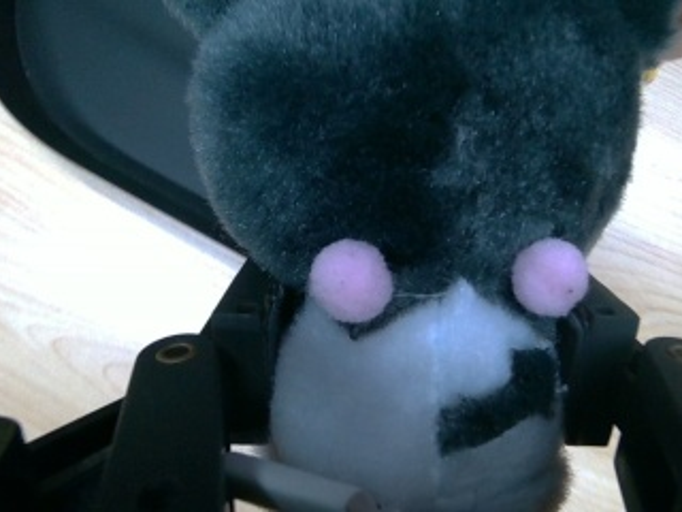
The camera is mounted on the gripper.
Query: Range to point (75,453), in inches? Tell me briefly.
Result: Point (75,453) appears at a camera distance of 2.6 inches.
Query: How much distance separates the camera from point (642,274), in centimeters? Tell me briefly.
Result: The estimated depth of point (642,274) from the camera is 21.6 centimeters.
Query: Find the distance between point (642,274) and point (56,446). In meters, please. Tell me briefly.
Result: The distance separating point (642,274) and point (56,446) is roughly 0.239 meters.
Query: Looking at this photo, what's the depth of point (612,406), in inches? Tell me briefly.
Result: Seen from the camera, point (612,406) lies at a depth of 2.9 inches.
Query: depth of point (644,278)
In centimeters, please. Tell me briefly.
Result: Point (644,278) has a depth from the camera of 21.6 centimeters.
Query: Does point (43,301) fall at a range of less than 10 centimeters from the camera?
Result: no
